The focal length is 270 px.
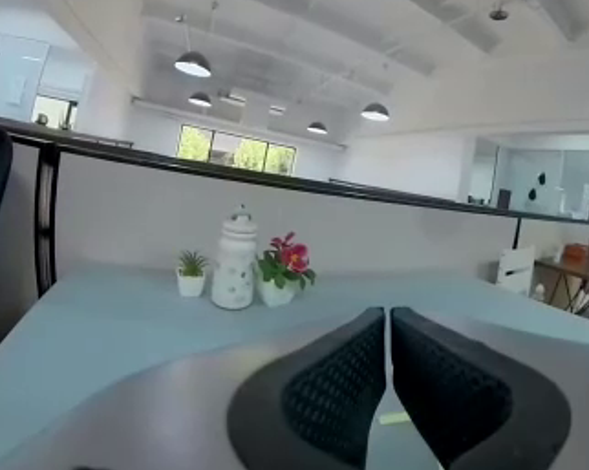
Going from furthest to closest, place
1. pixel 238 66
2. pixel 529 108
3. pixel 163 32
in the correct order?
pixel 238 66, pixel 163 32, pixel 529 108

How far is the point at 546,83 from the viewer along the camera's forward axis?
93.42 inches

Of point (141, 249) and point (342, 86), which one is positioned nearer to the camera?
point (141, 249)

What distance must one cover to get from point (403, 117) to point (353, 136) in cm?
114.2

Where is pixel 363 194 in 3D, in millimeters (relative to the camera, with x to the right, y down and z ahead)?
(200, -117, 796)

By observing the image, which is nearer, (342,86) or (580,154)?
(580,154)

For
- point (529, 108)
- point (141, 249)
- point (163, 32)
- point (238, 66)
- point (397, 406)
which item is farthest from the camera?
point (238, 66)

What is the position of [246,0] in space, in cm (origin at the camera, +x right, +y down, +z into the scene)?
(-94.1, -328.0, 323.2)

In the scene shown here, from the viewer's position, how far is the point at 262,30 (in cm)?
399.3

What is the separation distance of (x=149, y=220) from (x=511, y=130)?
14.672 ft

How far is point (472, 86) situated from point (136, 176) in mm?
4977

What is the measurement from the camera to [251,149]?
561.5 cm

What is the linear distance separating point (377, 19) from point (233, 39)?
2478 mm

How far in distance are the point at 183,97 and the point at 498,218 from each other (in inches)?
237.21

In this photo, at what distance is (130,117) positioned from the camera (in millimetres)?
5236

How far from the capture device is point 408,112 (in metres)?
4.876

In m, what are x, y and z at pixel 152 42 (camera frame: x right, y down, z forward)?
(-2.964, -3.416, 4.512)

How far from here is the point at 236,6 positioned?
3.397 m

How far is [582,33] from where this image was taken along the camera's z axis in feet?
5.413

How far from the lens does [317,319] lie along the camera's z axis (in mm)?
560

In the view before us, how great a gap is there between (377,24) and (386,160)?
9.176ft

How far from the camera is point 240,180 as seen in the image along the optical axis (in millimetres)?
687

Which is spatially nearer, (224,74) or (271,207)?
(271,207)
